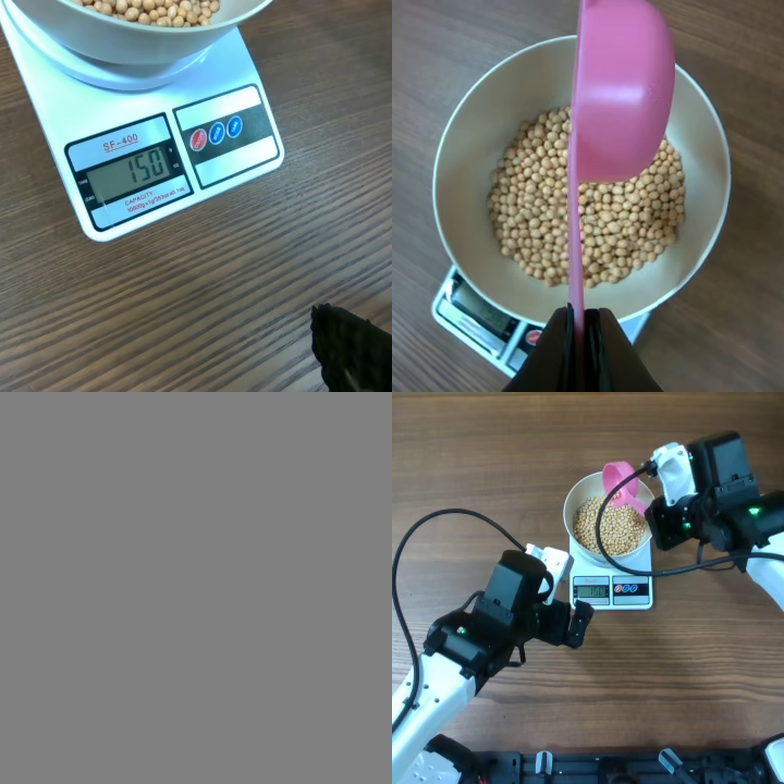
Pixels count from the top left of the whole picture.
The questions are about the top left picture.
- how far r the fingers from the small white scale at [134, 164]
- about 13.5 centimeters
